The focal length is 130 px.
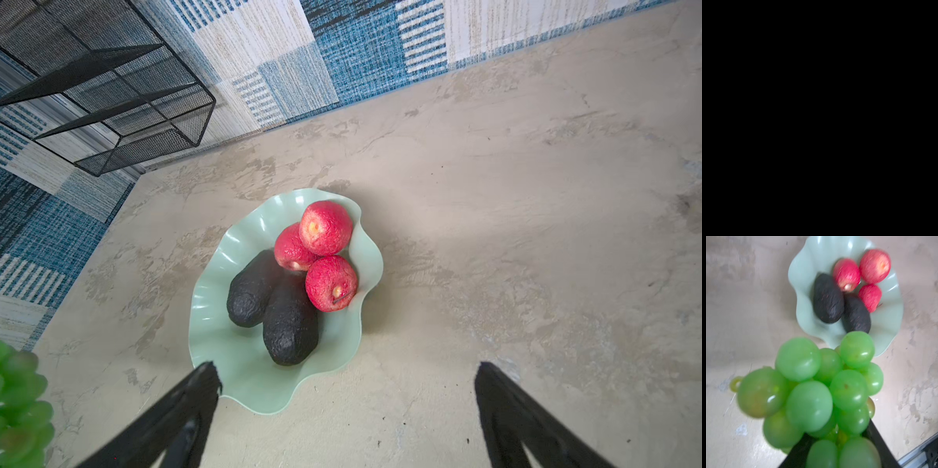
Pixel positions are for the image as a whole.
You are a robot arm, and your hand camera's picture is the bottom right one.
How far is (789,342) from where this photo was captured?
7.9 cm

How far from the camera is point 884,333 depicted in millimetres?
251

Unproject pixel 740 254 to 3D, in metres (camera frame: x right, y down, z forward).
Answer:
(-0.140, -0.160, 0.247)

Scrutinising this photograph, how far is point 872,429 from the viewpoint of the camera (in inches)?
2.90

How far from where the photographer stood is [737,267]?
244 mm

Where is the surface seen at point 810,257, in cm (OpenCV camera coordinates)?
(-1.9, -15.1, 22.3)

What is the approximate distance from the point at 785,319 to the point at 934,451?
47.5cm

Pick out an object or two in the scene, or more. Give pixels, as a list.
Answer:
- grapes (810, 402)

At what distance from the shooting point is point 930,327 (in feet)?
1.187

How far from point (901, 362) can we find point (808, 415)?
0.336 metres

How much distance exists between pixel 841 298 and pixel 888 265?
0.363ft

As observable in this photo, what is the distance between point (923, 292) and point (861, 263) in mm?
282

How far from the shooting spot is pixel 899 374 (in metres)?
0.313

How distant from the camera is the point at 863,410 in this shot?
0.073m

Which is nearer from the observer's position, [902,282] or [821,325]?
[821,325]

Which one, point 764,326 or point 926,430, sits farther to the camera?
point 926,430

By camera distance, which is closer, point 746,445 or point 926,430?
point 746,445

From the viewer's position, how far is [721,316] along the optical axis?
232mm
